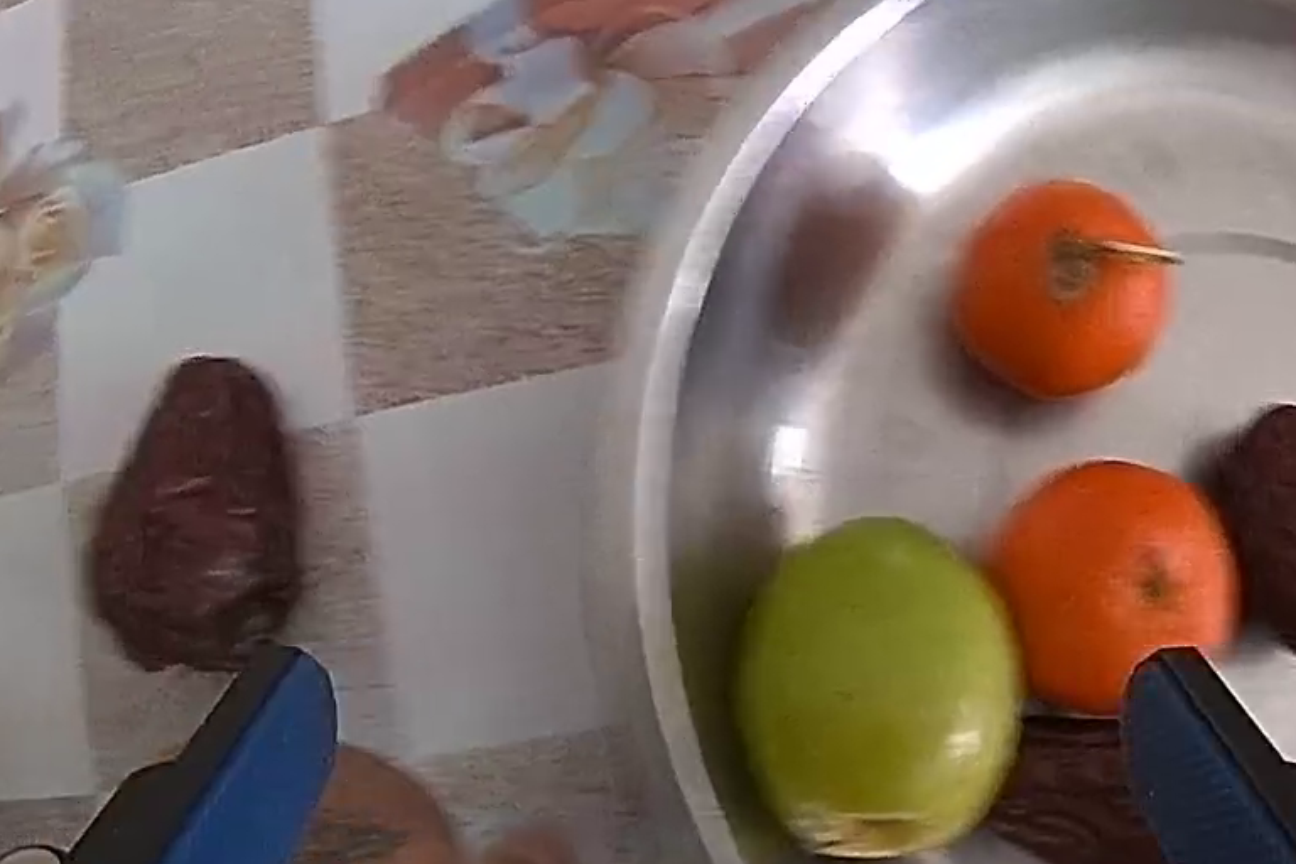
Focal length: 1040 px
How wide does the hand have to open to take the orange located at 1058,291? about 3 centimetres
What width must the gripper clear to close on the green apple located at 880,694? about 4 centimetres
